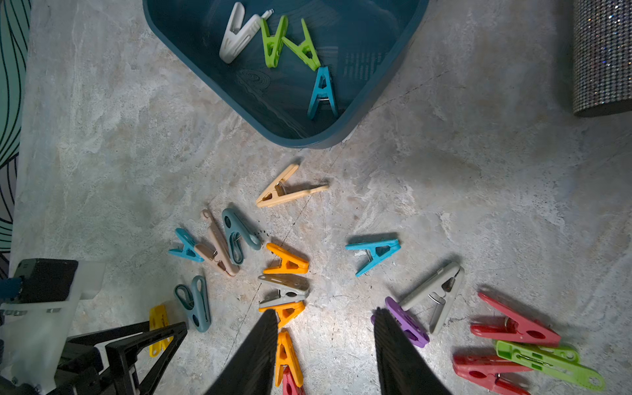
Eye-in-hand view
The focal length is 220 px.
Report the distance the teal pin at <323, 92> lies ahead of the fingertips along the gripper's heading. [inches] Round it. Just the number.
7

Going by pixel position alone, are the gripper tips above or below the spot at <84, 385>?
above

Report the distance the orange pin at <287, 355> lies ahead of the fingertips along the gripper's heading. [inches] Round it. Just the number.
3

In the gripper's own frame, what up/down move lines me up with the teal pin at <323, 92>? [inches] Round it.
up: 3

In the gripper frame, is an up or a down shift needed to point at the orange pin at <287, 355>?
down

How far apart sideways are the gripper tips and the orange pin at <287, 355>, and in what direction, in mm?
left: 34

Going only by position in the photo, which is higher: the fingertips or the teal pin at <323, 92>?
the teal pin at <323, 92>

